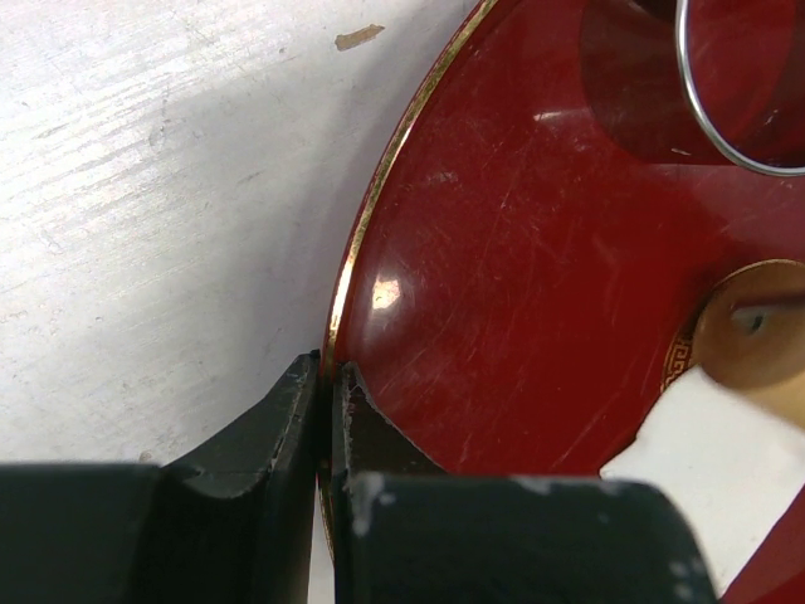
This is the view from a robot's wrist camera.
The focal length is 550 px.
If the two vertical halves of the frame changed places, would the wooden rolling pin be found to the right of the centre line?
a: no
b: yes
a
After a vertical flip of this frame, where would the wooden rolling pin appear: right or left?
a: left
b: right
b
